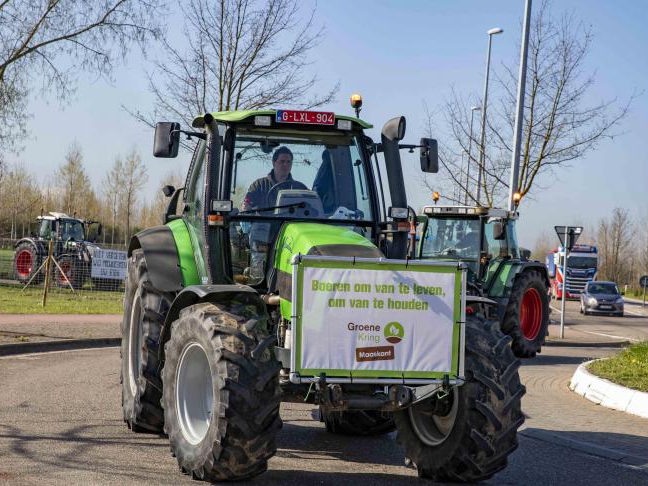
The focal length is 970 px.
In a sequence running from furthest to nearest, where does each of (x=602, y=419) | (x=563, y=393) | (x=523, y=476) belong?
(x=563, y=393) > (x=602, y=419) > (x=523, y=476)

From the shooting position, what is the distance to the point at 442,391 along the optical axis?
21.1 feet

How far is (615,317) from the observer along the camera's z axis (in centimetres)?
4039

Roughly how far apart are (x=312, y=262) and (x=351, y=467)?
72.7 inches

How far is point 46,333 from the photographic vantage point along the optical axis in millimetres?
17239

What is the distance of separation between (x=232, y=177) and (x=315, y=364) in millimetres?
2128

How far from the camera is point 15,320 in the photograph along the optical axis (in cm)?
1931

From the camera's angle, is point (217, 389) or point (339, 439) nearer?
point (217, 389)

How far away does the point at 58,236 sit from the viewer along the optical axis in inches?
1379

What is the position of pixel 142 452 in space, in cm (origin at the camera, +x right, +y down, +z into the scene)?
(-140, 161, 750)

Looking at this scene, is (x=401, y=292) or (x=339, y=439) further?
(x=339, y=439)

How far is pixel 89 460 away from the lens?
7062 millimetres

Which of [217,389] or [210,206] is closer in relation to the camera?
[217,389]

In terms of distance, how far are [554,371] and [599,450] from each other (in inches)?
297

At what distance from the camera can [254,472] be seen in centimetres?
619

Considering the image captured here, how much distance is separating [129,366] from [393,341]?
143 inches

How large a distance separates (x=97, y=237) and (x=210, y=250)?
2747cm

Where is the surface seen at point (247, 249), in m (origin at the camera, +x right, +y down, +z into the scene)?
(-0.60, 0.05, 7.58)

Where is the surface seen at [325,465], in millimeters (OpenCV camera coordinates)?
(12, 1673, 7277)

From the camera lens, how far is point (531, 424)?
993 centimetres

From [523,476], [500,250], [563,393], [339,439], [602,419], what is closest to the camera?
[523,476]

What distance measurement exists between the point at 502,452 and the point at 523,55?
697 inches

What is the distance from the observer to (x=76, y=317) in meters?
21.4
